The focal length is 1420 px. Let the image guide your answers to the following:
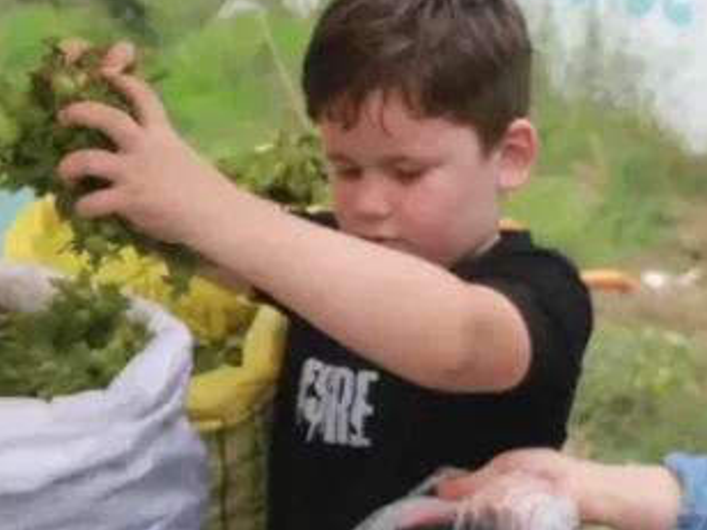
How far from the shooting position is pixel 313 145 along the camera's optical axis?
185 cm

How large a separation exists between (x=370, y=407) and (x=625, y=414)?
1583 mm

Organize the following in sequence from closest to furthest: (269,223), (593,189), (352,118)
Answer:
(269,223) < (352,118) < (593,189)

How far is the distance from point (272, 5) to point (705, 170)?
1.05 metres

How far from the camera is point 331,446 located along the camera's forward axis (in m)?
1.45

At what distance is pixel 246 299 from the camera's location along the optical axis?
171cm

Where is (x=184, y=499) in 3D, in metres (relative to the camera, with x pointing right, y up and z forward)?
(-0.16, -0.23, 1.39)

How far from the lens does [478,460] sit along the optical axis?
4.63 feet

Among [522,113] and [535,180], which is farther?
[535,180]

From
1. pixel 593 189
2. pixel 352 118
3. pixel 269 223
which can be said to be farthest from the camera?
pixel 593 189

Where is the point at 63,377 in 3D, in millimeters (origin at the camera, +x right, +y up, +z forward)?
(-265, -103, 1318)

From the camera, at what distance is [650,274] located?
3172 mm

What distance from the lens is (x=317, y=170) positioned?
1.83 metres

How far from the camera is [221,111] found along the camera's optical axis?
3.20m

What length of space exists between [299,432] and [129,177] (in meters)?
0.44

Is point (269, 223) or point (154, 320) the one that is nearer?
point (269, 223)

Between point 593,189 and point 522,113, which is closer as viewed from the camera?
point 522,113

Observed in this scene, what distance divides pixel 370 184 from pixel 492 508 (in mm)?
335

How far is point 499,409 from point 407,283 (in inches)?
12.5

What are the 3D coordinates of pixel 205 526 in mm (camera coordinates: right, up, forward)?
(-170, -301, 1654)

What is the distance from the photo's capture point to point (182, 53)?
3.22 meters

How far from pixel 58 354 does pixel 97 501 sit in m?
0.17

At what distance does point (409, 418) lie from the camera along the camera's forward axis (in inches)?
55.1
